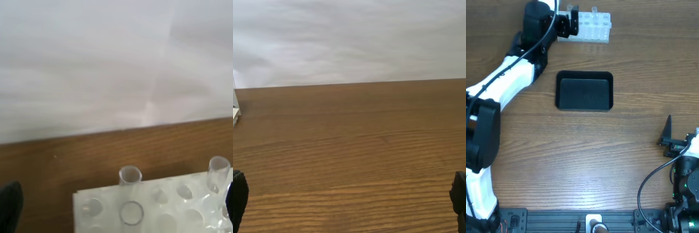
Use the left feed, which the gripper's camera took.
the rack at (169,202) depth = 7.3 inches
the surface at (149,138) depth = 13.9 inches
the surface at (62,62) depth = 9.9 inches
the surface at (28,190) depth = 10.9 inches
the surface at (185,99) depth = 13.7 inches
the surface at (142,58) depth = 10.8 inches
